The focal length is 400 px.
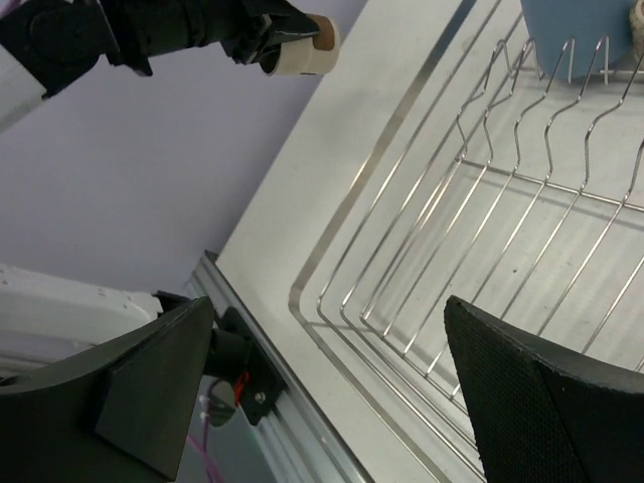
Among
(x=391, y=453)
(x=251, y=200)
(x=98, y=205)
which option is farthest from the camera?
(x=251, y=200)

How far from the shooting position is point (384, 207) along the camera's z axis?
49.0 cm

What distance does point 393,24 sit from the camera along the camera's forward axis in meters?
0.629

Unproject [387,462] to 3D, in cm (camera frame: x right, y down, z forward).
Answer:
(5.4, 19.9, 36.4)

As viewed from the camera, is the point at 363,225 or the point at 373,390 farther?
the point at 363,225

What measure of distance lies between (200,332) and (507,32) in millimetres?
494

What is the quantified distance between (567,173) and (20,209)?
0.736 m

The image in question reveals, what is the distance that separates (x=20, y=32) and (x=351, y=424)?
439mm

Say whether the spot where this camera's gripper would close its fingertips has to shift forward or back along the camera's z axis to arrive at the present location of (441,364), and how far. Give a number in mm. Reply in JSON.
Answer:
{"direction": "forward", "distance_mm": 212}

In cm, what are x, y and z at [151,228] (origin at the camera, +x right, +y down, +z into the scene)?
(-32.5, -3.4, 71.7)

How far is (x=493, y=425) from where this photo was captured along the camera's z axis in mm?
103

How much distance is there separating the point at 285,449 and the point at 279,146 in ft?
1.785

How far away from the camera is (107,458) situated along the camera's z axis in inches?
3.10

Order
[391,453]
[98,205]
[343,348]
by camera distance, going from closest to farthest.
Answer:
[391,453] → [343,348] → [98,205]

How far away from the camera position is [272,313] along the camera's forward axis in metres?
0.576

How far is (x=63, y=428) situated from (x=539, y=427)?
0.089 metres

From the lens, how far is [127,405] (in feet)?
0.284

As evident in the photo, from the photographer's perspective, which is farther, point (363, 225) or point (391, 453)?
point (363, 225)

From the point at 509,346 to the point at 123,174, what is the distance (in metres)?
0.703

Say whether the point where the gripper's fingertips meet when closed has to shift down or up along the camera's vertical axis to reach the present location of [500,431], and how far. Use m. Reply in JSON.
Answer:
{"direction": "down", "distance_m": 0.028}

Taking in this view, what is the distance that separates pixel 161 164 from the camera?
68.3cm

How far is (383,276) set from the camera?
1.465ft

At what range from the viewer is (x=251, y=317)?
1.987 ft

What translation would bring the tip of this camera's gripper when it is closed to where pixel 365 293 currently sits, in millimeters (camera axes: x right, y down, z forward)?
(43, 35, 312)

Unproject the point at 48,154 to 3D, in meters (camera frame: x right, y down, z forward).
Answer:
(-0.430, -0.143, 0.597)

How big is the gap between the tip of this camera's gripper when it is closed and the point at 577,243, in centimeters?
26.3
